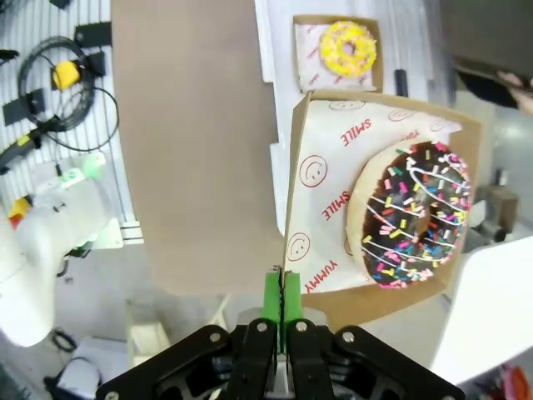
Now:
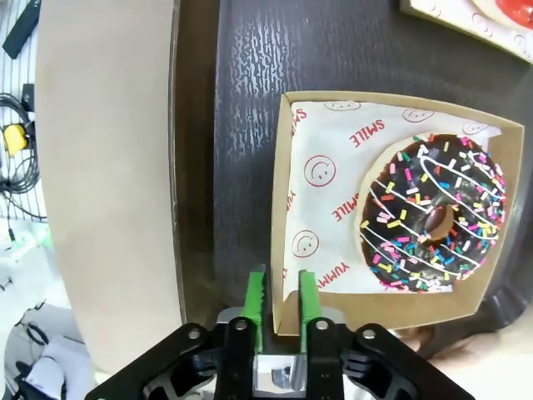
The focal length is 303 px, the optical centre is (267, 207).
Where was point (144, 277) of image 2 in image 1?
[221, 152]
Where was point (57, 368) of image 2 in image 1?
[90, 368]
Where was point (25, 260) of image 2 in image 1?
[76, 189]
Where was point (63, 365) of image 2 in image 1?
[97, 364]
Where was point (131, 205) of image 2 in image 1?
[210, 80]
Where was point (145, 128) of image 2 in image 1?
[222, 16]
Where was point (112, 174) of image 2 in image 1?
[192, 56]
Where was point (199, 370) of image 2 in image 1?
on the gripper
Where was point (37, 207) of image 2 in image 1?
[87, 141]
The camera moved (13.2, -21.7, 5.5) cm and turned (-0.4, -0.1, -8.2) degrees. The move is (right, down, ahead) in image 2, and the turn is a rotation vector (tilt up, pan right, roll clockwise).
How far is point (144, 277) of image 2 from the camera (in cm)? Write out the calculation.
Match in image 1: (221, 152)
Lens distortion: too large to triangulate
Depth by eye ≈ 44.2 cm
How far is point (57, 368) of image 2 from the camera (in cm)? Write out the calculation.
Match in image 1: (90, 368)
Lens distortion: too large to triangulate
Depth by eye ≈ 139.0 cm
